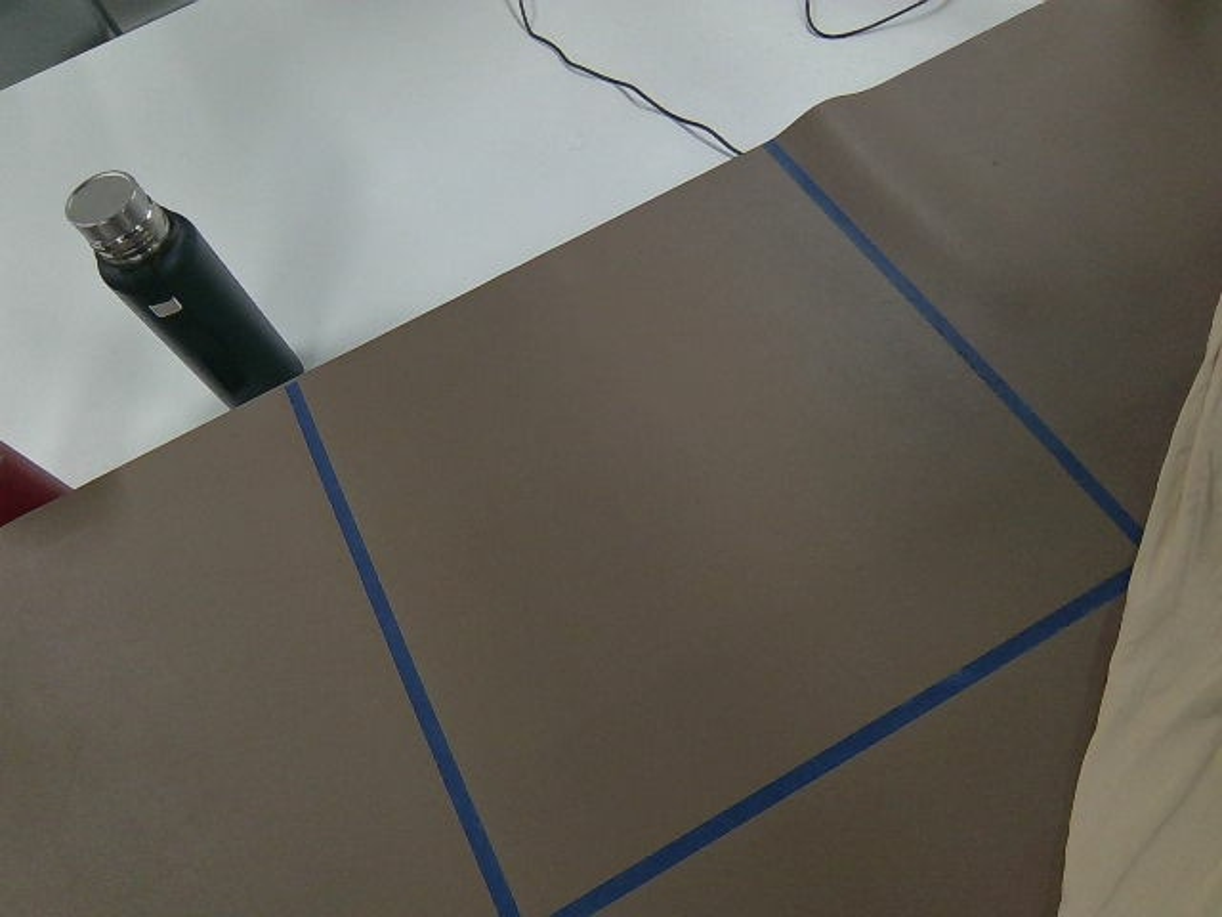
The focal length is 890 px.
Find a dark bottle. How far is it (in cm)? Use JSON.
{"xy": [180, 285], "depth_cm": 60.6}
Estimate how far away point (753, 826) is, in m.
0.46
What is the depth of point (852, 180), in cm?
65.4
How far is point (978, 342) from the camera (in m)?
0.58
